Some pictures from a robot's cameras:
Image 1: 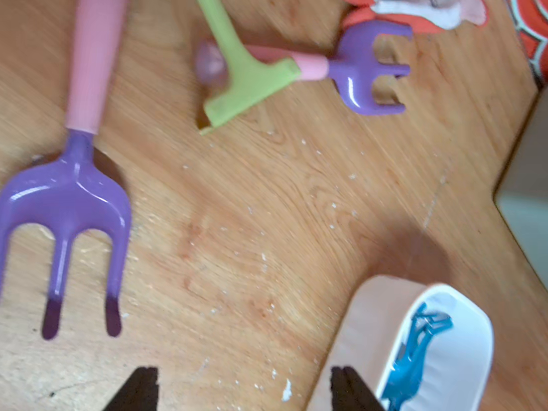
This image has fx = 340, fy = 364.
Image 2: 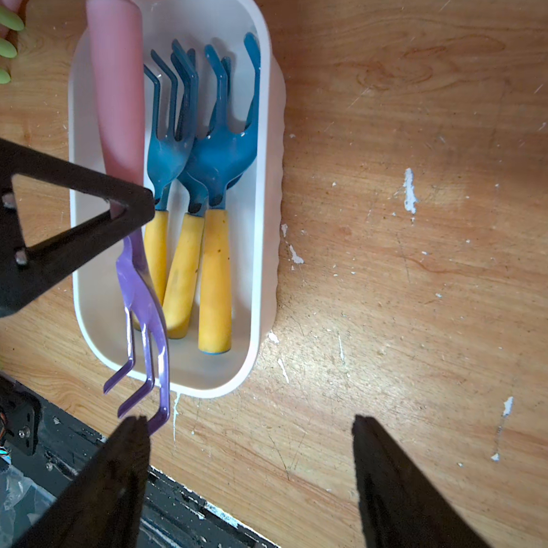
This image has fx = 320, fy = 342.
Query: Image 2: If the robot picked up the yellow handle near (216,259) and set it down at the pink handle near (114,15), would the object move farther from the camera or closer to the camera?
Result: Closer
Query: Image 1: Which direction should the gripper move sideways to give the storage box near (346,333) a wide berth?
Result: Left
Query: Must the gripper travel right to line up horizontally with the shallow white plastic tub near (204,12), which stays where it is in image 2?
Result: No
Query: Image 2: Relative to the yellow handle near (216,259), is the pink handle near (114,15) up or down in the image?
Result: Up
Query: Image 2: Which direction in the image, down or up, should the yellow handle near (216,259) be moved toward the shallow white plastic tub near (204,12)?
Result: Up
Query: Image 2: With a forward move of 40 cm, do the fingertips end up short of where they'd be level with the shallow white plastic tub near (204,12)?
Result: No
